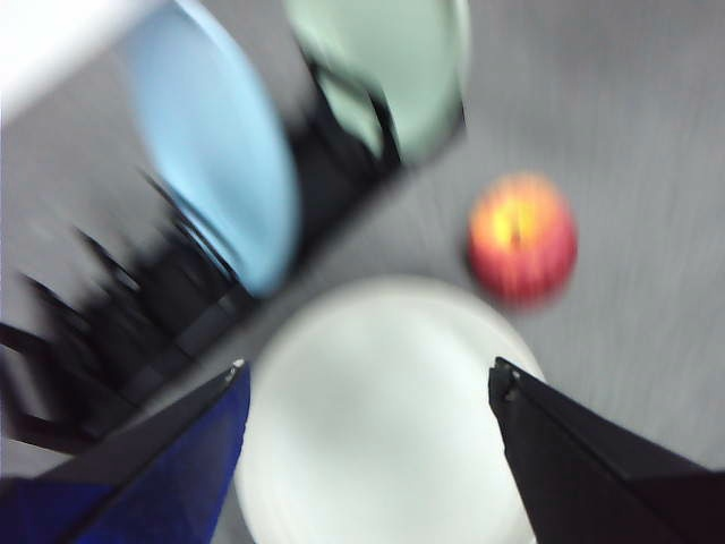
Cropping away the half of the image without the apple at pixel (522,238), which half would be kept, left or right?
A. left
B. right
B. right
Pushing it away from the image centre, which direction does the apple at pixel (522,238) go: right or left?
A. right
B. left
A. right
